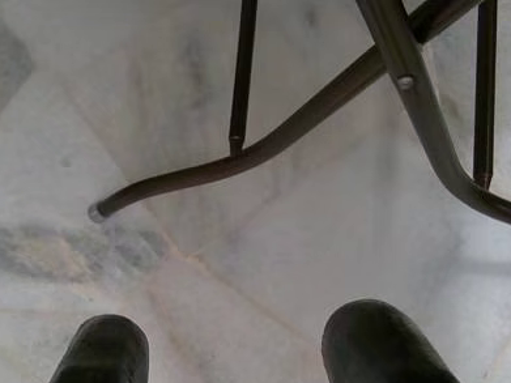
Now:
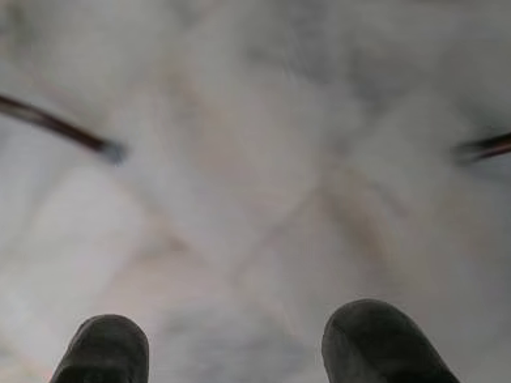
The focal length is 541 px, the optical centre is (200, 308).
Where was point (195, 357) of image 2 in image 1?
out of view
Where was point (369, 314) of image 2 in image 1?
on the gripper
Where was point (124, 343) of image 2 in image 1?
on the gripper
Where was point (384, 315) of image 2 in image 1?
on the gripper
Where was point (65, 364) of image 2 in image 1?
on the gripper
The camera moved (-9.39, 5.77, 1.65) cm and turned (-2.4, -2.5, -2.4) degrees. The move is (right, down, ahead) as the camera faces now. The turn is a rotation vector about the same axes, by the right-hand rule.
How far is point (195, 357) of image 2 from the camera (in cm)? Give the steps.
In image 1: out of view, so can't triangulate
Depth ≈ 65.3 cm
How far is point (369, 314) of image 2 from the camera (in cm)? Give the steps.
In image 1: it moves with the camera, so can't triangulate
Depth ≈ 9.4 cm
